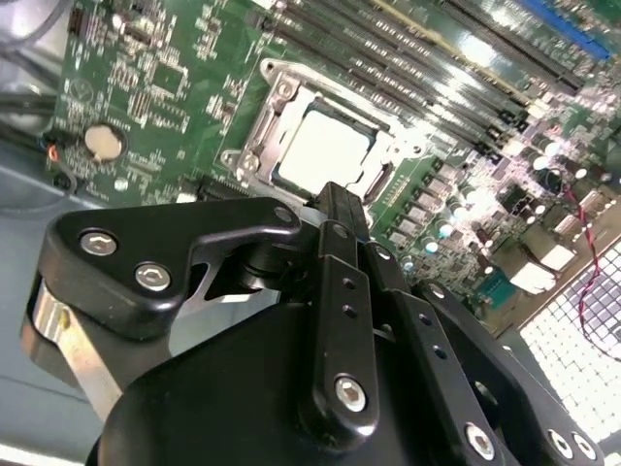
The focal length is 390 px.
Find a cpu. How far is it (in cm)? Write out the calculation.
Position in the image: (325, 150)
Endpoints: (305, 189), (342, 122)
Size in pixels = √((342 − 305)² + (189 − 122)²) = 77 px
Real size ≈ 4.4 cm
Distance from the camera = focal length × real size / size in pixels = 390 × 4.4 / 77 = 22.3 cm
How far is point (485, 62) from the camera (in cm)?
19.7
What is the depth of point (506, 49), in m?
0.189
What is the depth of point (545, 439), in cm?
7.5
